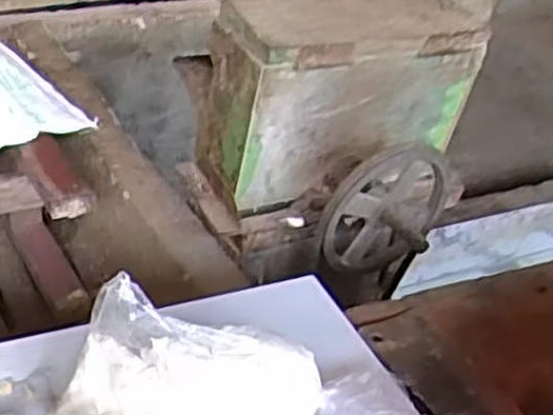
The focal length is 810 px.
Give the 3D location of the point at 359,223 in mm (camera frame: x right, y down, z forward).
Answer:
(108, 23, 1086)

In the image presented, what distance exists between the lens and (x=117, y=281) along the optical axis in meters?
0.504

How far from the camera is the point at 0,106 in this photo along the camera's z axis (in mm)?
1038

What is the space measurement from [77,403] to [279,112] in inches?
21.30

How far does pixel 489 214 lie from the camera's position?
2071mm

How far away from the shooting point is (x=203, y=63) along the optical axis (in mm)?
1104

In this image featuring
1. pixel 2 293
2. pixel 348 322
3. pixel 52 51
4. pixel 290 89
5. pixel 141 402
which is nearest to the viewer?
pixel 141 402

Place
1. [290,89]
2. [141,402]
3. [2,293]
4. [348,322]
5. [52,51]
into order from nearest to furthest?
[141,402] → [348,322] → [290,89] → [2,293] → [52,51]

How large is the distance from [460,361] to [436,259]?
1.390 m

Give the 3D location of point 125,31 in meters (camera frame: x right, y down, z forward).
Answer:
(-0.311, -0.360, 1.668)

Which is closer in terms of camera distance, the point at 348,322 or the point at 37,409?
the point at 37,409

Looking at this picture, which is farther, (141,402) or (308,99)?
(308,99)

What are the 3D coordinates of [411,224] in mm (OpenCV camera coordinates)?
(174, 24, 1085)

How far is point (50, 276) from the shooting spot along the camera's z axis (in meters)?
1.169

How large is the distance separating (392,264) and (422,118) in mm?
212

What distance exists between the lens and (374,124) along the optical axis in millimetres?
1116

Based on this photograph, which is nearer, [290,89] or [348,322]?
[348,322]

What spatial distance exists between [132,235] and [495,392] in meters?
0.623

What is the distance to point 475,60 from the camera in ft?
3.719

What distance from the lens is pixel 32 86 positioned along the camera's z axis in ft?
3.749

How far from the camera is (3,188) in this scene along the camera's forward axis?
113.9 centimetres

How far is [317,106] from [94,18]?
30.15 inches

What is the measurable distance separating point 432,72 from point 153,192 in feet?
1.348
